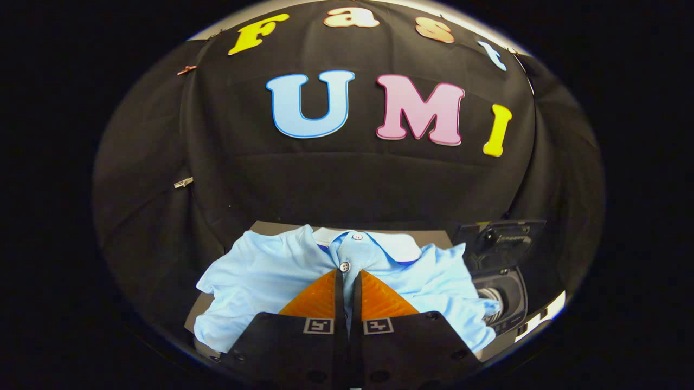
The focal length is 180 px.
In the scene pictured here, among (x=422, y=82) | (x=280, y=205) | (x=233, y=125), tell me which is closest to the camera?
(x=422, y=82)

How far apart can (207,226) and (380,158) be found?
0.951m

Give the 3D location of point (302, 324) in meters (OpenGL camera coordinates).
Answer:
(-0.023, -0.066, -0.062)

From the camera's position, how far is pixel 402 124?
1.914ft

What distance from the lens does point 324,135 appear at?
610mm

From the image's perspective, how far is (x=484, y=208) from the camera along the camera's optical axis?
2.540 ft

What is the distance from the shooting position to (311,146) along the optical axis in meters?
0.633

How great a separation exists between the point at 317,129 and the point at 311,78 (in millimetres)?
236

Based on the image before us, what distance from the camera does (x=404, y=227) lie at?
83.0 cm

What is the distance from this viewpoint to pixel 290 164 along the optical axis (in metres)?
0.675

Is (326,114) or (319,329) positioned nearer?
(319,329)

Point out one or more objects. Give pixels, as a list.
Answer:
- grey table (191, 319)
- small dark washing machine (507, 303)
- shirt (260, 277)

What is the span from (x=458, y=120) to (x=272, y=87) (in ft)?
2.418

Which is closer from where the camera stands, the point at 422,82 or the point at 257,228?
the point at 257,228

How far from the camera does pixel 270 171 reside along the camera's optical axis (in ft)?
2.264

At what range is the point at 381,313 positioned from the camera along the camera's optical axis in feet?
0.260

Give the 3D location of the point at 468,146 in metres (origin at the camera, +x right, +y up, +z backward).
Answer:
(0.505, 0.276, -0.606)

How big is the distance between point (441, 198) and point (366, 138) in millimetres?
456
